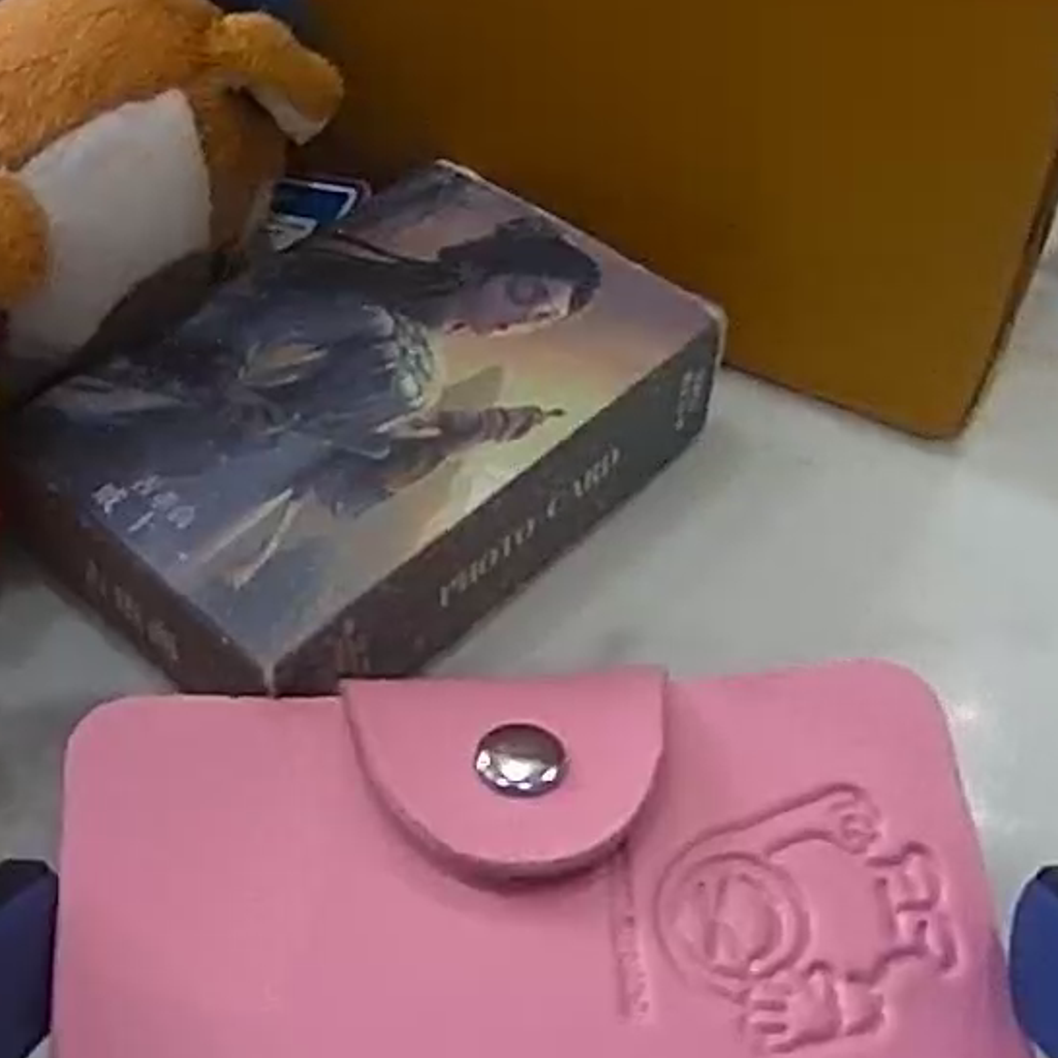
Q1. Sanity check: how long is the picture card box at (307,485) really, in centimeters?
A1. 8.9

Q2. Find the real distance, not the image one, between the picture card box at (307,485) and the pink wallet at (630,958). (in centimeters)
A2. 7.7

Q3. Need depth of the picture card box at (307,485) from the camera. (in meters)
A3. 0.176

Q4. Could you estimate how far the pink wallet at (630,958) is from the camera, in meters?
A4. 0.124

